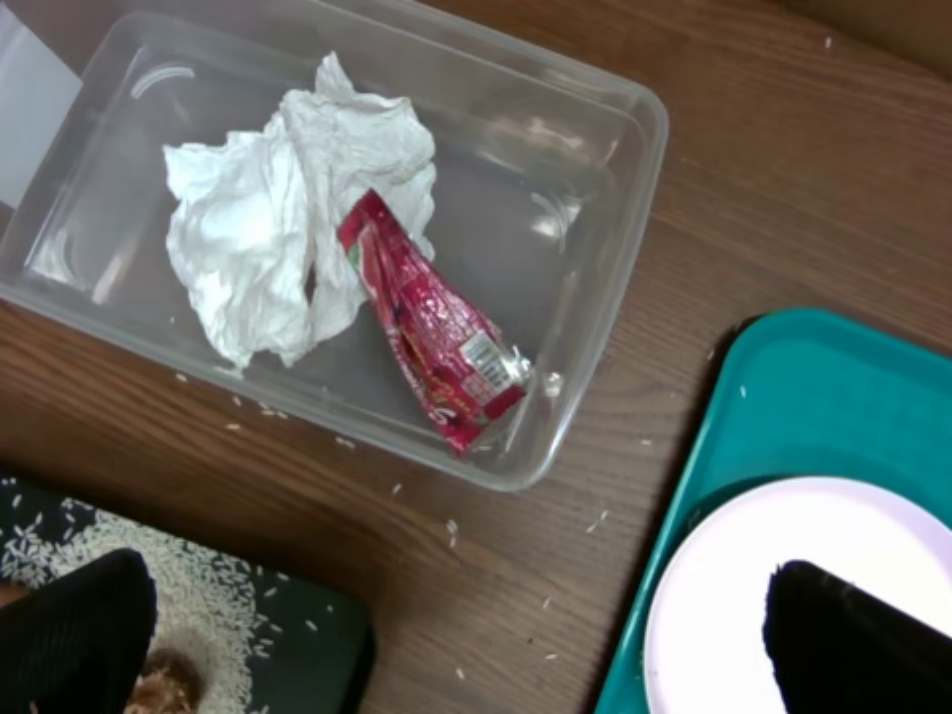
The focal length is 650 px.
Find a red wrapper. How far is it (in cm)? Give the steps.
Pixel: (467, 375)
Edge pixels: (337, 233), (499, 415)
Size in the image = sqrt((499 - 337)^2 + (415 - 233)^2) = 244 px
True size ≈ 12.9 cm
Distance = focal length * true size / size in the image = 650 * 12.9 / 244 = 34.4 cm
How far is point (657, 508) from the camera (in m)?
0.354
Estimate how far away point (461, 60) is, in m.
0.304
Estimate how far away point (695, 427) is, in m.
0.362
